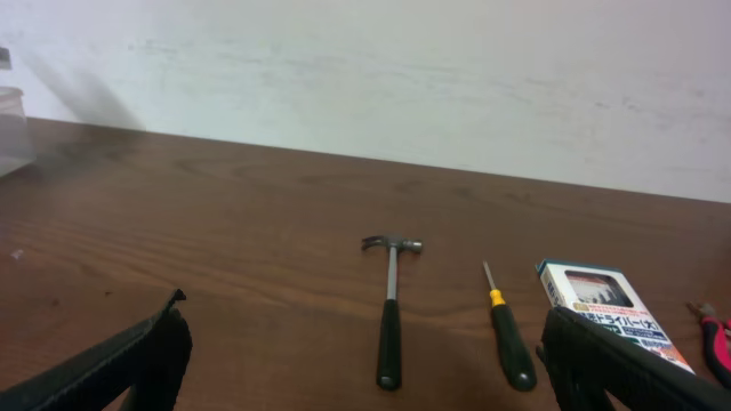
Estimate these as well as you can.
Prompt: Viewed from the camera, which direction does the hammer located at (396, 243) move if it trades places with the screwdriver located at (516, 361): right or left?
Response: right

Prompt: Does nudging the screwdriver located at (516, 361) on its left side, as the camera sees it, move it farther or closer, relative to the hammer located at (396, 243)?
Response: farther

